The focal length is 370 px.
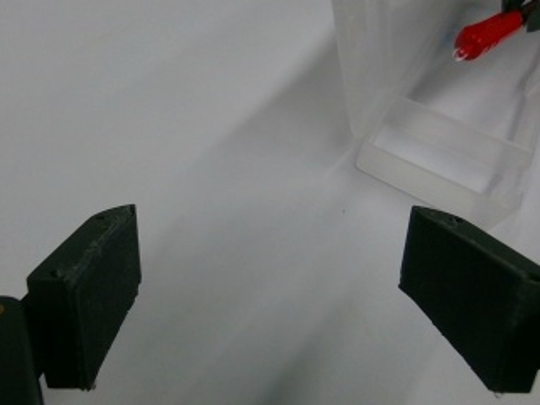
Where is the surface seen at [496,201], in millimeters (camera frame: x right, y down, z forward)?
(109, 0, 186)

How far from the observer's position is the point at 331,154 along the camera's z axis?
20.1 centimetres

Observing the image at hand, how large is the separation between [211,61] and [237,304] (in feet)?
0.530

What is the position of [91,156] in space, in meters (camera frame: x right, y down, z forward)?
(-0.094, -0.025, 0.186)

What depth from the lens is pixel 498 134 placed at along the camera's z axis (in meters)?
0.222

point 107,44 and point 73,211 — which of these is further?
point 107,44

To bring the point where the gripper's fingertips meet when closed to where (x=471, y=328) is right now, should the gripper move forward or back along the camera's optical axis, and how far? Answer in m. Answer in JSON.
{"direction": "back", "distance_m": 0.032}

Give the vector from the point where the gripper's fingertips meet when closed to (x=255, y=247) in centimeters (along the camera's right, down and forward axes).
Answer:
(-0.7, 1.3, 5.3)

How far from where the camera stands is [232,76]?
0.755ft

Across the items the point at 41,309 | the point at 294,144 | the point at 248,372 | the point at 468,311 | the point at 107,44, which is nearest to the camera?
the point at 41,309

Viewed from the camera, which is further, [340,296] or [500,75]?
[500,75]

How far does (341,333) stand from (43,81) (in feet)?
0.724

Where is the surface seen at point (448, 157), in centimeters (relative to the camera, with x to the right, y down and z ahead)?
(9.6, -2.4, 20.6)

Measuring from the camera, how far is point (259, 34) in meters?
0.258

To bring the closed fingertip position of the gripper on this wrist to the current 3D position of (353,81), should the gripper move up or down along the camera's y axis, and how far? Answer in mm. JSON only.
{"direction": "up", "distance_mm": 61}

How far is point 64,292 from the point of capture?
6.0cm

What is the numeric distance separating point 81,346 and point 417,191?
16.8 centimetres

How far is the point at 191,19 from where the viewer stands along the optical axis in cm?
26.2

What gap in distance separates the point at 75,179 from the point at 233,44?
0.141 metres

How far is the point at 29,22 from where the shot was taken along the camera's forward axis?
0.809 ft

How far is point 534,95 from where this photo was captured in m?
0.244

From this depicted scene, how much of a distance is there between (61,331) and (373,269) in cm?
13.4

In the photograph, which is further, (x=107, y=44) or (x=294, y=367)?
(x=107, y=44)

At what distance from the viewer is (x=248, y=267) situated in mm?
161

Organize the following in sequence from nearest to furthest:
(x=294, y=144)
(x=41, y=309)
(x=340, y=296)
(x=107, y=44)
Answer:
(x=41, y=309) < (x=340, y=296) < (x=294, y=144) < (x=107, y=44)

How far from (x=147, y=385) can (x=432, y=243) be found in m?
0.109

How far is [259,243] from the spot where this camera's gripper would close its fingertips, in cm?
5.5
